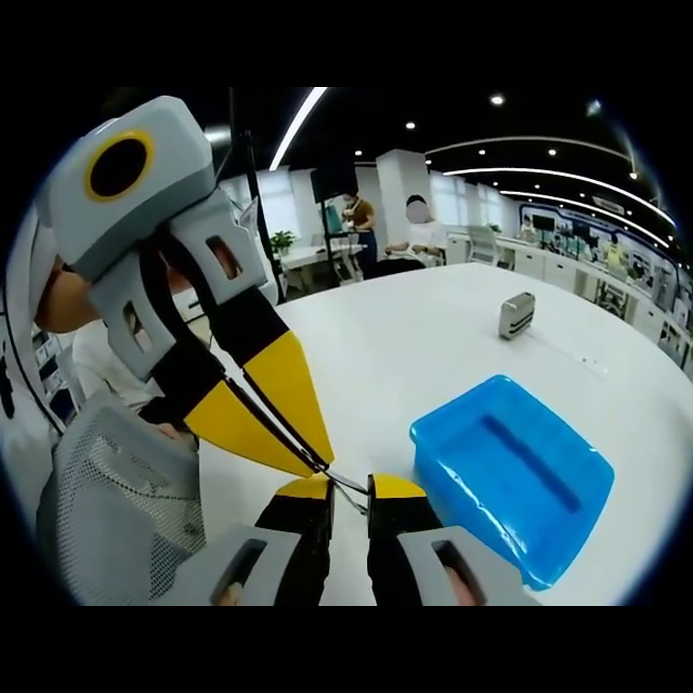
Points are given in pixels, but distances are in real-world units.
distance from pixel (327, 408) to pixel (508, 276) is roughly thirty-four inches
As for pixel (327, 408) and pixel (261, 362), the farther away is pixel (327, 408).
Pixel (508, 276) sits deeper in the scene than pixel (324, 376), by fifteen inches.
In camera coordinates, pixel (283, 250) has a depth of one hundred four inches.
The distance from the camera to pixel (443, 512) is six inches.
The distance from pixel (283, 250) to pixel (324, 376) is one hundred thirteen inches.
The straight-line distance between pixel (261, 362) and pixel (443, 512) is seven inches.
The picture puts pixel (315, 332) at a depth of eighteen inches.
